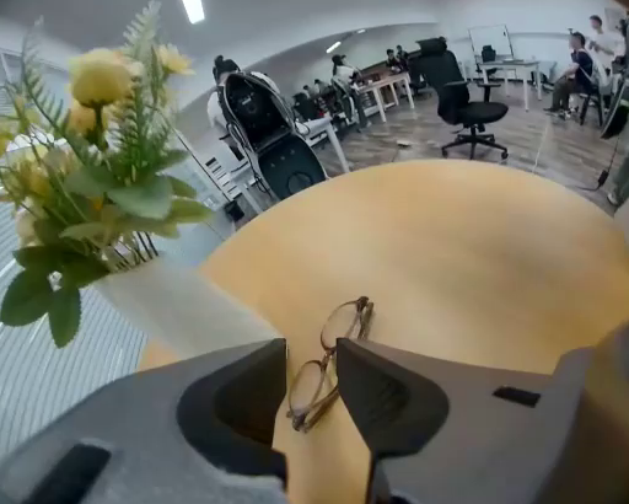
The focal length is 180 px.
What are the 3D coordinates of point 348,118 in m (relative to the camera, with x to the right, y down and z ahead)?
(0.740, -2.860, 3.440)

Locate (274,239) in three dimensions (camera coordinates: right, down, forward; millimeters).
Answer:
(-95, -31, 435)

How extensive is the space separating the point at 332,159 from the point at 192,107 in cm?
291.1

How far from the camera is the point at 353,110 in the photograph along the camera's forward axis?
10.580 ft

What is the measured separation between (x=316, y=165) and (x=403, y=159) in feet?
4.369

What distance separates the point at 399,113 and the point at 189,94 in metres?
4.085

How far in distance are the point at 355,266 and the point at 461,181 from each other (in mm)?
255

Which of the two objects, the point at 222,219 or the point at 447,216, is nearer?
the point at 447,216

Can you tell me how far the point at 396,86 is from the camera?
11.373 ft

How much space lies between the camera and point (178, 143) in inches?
92.04

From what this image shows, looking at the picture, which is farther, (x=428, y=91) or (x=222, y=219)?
(x=428, y=91)

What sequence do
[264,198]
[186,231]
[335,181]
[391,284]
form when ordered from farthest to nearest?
[264,198]
[186,231]
[335,181]
[391,284]

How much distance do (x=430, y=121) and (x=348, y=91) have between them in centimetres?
169.9

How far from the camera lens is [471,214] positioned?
0.230 metres

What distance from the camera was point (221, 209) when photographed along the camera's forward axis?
2.610m

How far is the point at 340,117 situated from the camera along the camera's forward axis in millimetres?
3457

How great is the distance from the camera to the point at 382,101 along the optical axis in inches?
143.38

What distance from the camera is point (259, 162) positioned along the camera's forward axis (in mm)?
994

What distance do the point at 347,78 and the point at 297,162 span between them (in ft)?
11.321

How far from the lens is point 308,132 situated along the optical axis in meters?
1.289

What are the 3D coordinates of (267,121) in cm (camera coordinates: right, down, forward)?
(-27.3, -76.6, 92.9)

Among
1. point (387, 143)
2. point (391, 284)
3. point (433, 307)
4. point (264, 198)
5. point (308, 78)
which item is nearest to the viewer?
point (433, 307)

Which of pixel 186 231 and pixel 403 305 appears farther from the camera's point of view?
pixel 186 231
